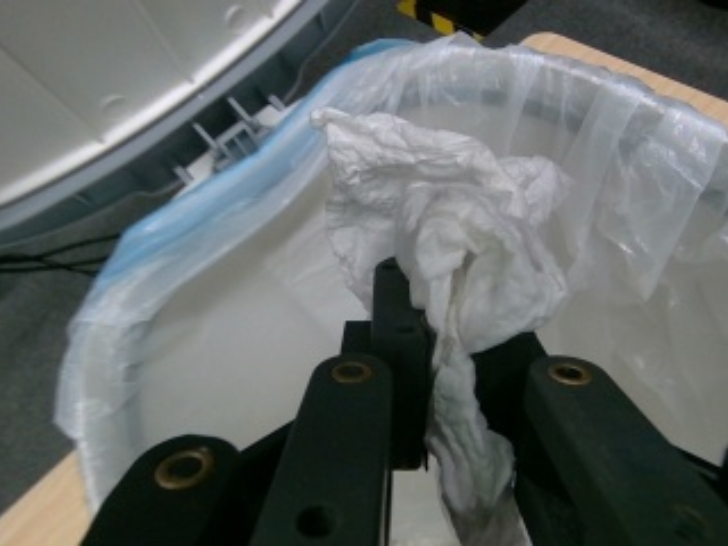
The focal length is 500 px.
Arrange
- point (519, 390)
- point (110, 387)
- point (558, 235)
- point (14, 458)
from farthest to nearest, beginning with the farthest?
point (14, 458), point (558, 235), point (110, 387), point (519, 390)

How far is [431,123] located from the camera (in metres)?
0.179

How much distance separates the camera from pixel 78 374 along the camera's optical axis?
14.8 centimetres

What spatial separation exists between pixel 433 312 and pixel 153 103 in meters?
0.116

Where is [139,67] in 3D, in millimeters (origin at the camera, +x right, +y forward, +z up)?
(-63, 142, 58)

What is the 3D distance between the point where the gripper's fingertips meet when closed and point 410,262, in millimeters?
24

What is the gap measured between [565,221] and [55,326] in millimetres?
1454

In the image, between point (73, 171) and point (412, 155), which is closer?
point (412, 155)

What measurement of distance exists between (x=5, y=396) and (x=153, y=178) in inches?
55.04

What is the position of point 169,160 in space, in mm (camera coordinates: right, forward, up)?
(-64, 168, 38)

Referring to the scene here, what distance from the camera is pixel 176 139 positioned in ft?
0.530

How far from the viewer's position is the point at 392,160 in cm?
10.4

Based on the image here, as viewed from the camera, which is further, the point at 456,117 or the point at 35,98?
the point at 456,117

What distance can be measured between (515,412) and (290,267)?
4.78 inches

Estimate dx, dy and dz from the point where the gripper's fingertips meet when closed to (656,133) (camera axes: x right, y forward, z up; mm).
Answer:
(68, 23, 48)

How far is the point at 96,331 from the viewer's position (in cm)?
15.3

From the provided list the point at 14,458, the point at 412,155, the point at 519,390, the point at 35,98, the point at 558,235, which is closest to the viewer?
the point at 519,390

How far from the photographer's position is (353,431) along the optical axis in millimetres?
61

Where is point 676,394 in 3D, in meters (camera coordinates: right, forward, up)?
(0.127, 0.193, -0.050)

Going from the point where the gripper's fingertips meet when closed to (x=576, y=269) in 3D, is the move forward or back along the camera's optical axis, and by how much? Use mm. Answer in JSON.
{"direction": "forward", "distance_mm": 61}

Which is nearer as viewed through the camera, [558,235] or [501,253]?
[501,253]

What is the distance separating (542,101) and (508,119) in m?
0.013

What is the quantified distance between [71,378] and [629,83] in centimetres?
18.6

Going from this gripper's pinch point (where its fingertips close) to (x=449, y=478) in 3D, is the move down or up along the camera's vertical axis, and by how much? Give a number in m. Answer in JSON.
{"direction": "down", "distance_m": 0.026}

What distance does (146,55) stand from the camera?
14.1 cm

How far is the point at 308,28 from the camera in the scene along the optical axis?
16.4cm

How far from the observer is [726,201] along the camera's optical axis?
0.128m
